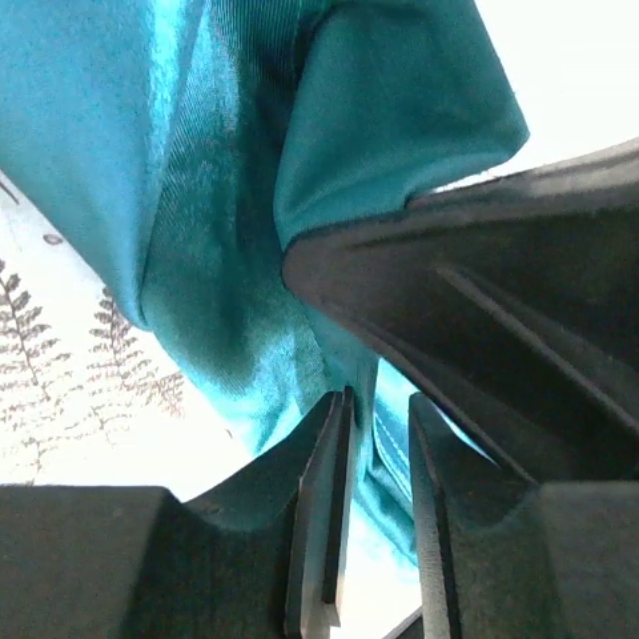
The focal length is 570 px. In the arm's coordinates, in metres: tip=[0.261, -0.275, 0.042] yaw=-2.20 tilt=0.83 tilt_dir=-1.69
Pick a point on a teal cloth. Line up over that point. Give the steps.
Teal cloth: pixel (204, 127)
Where the gripper would land: (355, 384)
Error right in the picture ~ -0.026 m
Error up in the picture ~ 0.069 m
Picture right, in the arm's axes = (cos(yaw), sin(yaw)) = (cos(-2.20), sin(-2.20)) = (-0.589, -0.808)
Picture up, in the arm's axes = (-sin(yaw), cos(yaw)) = (0.808, -0.589)
Move = error right * picture right + error up * picture up = -0.026 * (-0.589, -0.808) + 0.069 * (0.808, -0.589) = (0.071, -0.020) m
Goal = tip + move = (0.261, -0.275) + (0.071, -0.020) = (0.332, -0.295) m
Distance to move = sqrt(0.071**2 + (-0.020)**2) = 0.074 m
Lined up before the move (within 0.02 m)? 0.074 >= 0.02, so no
